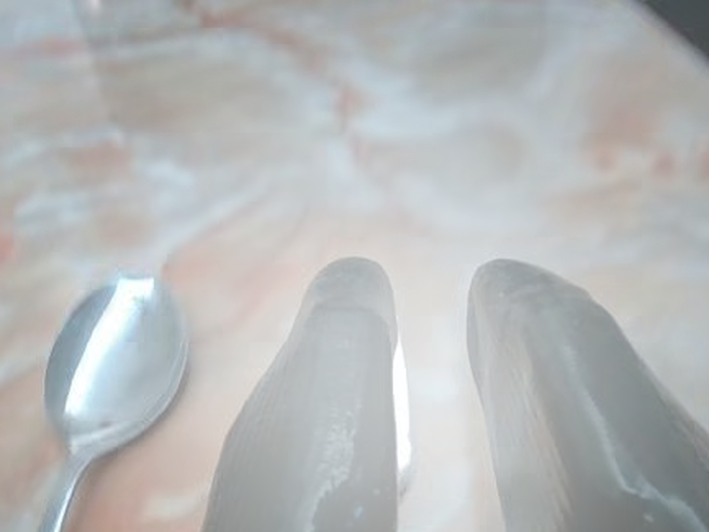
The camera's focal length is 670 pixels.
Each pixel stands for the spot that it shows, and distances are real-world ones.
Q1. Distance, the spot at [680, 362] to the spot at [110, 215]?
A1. ~22 cm

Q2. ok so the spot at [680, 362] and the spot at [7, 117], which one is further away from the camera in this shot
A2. The spot at [7, 117]

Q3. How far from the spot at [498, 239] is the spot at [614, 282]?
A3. ~4 cm

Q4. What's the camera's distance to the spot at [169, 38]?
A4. ~47 cm

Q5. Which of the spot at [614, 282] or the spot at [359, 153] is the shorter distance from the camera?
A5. The spot at [614, 282]

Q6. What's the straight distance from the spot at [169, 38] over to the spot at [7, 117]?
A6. ~14 cm

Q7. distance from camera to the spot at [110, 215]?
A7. ~27 cm

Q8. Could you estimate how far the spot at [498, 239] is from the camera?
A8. ~24 cm

